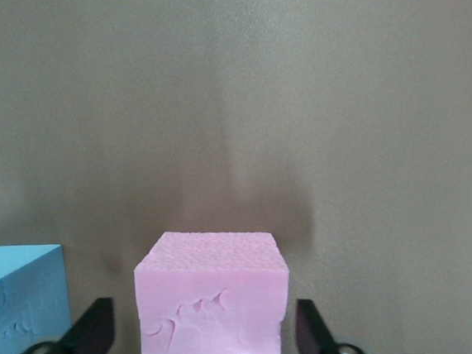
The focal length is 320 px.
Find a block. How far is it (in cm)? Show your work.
Pixel: (212, 290)
Edges: (138, 312), (284, 312)
Size in the image = 284 - 138 = 146 px
Physical size ≈ 5.6 cm
Distance = focal length × physical size / size in the image = 320 × 5.6 / 146 = 12.3 cm
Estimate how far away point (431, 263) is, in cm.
18.0
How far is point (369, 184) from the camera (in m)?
0.176
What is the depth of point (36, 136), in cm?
17.7
